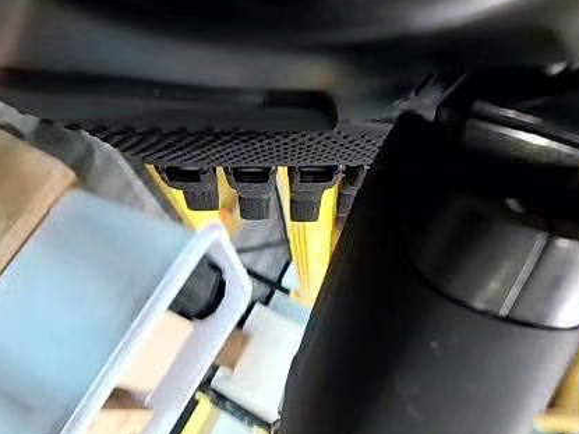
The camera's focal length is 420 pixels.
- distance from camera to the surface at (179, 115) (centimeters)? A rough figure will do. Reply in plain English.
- Around 6cm.
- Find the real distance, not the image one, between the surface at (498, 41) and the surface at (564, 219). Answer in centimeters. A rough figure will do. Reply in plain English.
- approx 2cm
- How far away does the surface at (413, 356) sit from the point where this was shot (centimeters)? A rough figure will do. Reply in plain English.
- Close to 6cm.
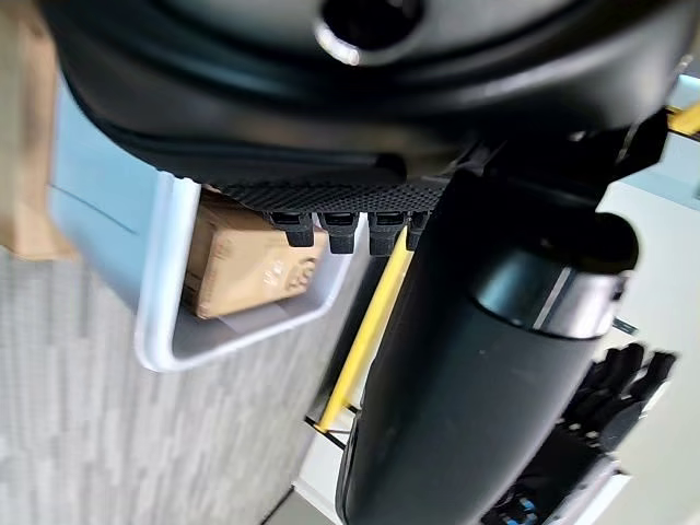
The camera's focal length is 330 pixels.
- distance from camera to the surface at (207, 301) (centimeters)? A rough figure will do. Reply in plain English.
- Around 47cm.
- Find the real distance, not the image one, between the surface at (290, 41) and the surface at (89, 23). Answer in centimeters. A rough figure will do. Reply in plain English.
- approx 3cm
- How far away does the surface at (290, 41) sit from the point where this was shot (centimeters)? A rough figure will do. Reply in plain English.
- Close to 4cm.
